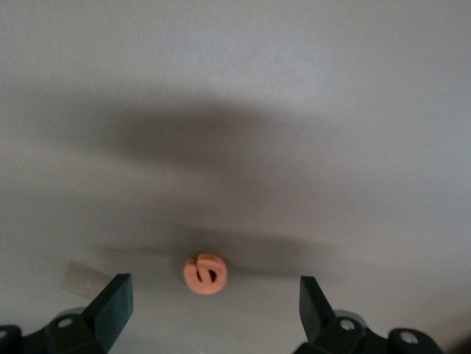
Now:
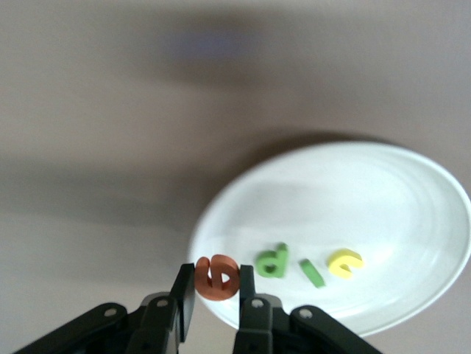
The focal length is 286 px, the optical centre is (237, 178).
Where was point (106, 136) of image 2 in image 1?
[363, 297]
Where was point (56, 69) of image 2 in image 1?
[350, 241]
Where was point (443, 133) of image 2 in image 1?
out of view
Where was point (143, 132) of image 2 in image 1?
[397, 297]
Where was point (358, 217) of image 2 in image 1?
out of view
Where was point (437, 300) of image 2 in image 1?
out of view
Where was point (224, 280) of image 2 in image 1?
moved
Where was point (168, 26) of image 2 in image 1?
[455, 222]
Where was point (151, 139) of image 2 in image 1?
[401, 304]
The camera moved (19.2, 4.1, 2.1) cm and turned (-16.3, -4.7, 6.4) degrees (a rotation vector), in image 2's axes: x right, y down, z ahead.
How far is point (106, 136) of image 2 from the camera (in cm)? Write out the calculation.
In image 1: (363, 297)
Lens distortion: small
With the camera's turn undone = (363, 297) rotated by (16.3, 4.7, -6.4) degrees = (390, 197)
Shift in x = 390 - 106 = 284 px
Pixels from centre = 390 - 237 = 153 px
Depth = (focal length * move right - pixels from centre * move ahead) / shift = (286 * 19.2 - 153 * 2.1) / 284 = (5491.2 - 321.3) / 284 = 5169.9 / 284 = 18.2 cm
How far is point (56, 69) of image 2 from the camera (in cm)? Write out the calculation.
In image 1: (350, 241)
Lens distortion: small
With the camera's turn undone = (350, 241) rotated by (16.3, 4.7, -6.4) degrees = (378, 145)
Shift in x = 378 - 56 = 322 px
Pixels from centre = 378 - 237 = 141 px
Depth = (focal length * move right - pixels from centre * move ahead) / shift = (286 * 19.2 - 141 * 2.1) / 322 = (5491.2 - 296.1) / 322 = 5195.1 / 322 = 16.1 cm
